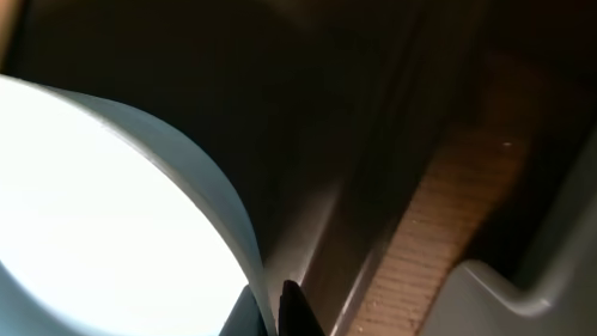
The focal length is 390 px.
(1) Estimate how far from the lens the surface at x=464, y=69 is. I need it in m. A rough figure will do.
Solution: Roughly 0.11 meters.
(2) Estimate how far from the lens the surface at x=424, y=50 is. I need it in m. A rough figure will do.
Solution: Roughly 0.11 meters.
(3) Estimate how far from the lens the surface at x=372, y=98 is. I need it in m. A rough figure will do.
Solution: Roughly 0.11 meters.
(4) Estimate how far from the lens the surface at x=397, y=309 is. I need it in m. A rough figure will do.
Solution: Roughly 0.13 meters.
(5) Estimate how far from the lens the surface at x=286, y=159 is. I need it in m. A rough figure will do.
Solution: Roughly 0.12 meters.
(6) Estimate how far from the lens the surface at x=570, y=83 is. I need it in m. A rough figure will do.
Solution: Roughly 0.11 meters.
